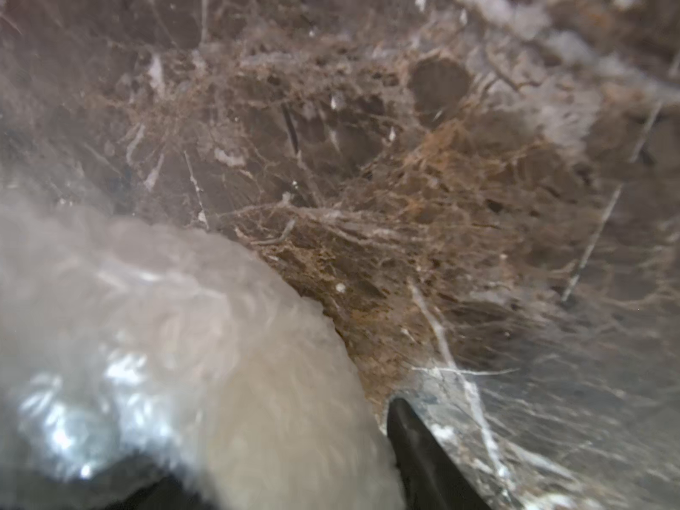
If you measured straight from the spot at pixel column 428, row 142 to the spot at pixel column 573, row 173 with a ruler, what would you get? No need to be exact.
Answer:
Roughly 0.04 metres
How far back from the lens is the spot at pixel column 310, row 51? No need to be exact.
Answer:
Roughly 0.09 metres
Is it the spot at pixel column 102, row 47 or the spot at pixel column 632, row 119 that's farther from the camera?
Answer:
The spot at pixel column 102, row 47
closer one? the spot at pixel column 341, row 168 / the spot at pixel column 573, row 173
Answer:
The spot at pixel column 573, row 173
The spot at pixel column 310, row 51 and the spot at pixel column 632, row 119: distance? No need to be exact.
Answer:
Roughly 0.09 metres
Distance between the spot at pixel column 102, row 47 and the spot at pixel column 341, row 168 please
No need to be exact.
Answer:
Roughly 0.13 metres
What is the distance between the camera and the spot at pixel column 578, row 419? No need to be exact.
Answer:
Roughly 0.10 metres
